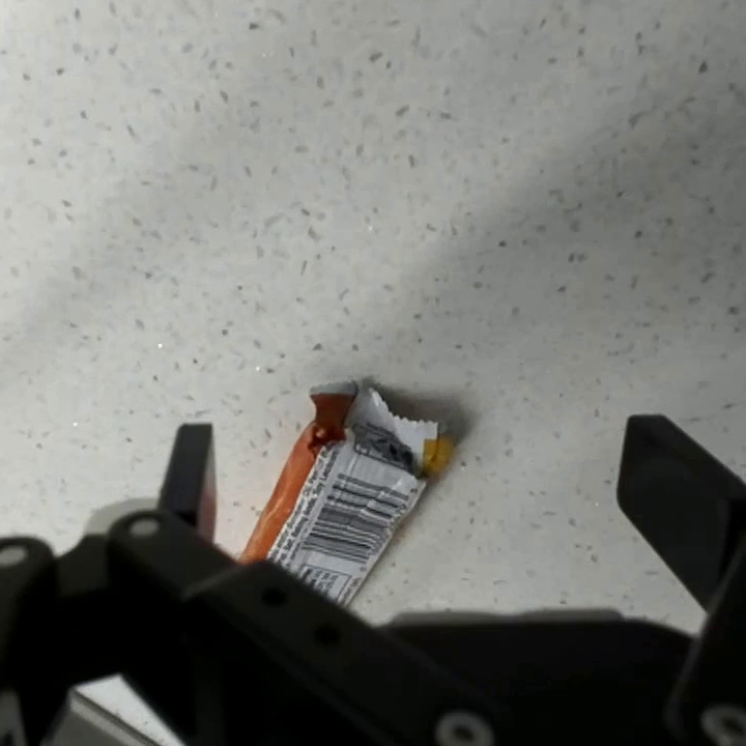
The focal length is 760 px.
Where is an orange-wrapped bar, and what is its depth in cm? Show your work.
Location: (344, 509)
Edges: (286, 463), (408, 516)
Span in the image = sqrt((408 - 286)**2 + (516 - 463)**2) = 133 px
Physical span ~ 4.4 cm
Distance = focal length * physical span / span in the image = 760 * 4.4 / 133 = 25.1 cm
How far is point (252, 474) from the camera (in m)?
0.260
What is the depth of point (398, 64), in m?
0.194
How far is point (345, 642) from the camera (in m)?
0.085
